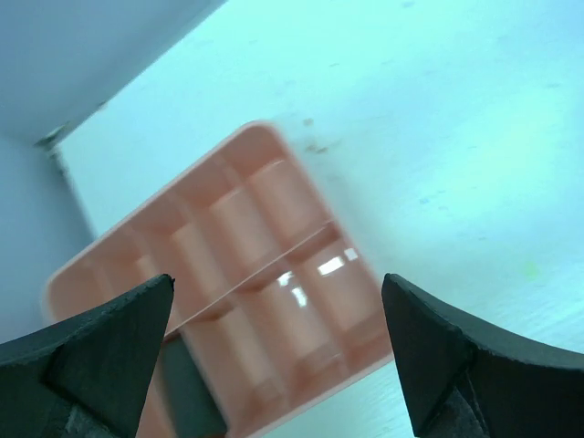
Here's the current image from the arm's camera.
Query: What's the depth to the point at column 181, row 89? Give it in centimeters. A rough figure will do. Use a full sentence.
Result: The distance between the lens and the point at column 181, row 89 is 45 centimeters.
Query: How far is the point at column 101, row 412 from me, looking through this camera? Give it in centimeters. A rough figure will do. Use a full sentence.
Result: The point at column 101, row 412 is at a depth of 9 centimeters.
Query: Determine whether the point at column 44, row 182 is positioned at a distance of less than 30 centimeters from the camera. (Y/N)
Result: N
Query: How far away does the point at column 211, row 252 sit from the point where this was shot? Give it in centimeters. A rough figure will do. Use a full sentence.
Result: Seen from the camera, the point at column 211, row 252 lies at a depth of 40 centimeters.
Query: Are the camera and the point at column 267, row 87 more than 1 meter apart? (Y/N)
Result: N
